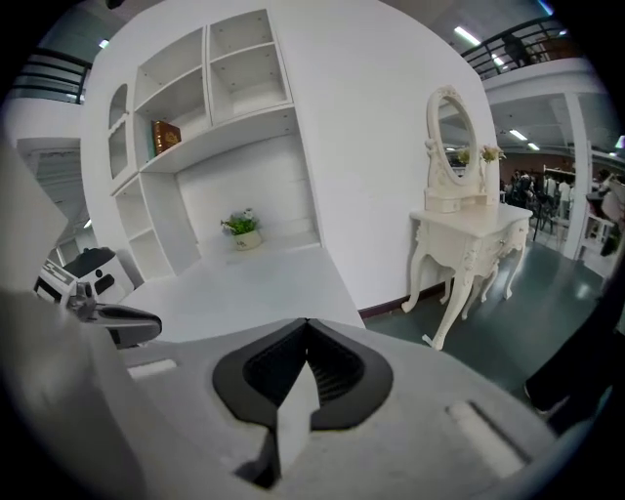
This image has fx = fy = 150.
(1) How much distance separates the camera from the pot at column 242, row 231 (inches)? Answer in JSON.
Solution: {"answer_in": 24.9}
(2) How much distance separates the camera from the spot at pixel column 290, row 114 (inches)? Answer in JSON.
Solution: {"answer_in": 16.6}
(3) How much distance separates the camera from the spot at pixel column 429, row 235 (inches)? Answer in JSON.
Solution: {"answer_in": 27.8}
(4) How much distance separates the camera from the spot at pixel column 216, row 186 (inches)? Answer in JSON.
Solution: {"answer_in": 25.8}
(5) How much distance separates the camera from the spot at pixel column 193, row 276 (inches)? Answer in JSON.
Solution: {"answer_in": 20.5}
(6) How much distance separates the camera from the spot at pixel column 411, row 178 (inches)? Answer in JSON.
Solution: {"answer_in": 28.4}
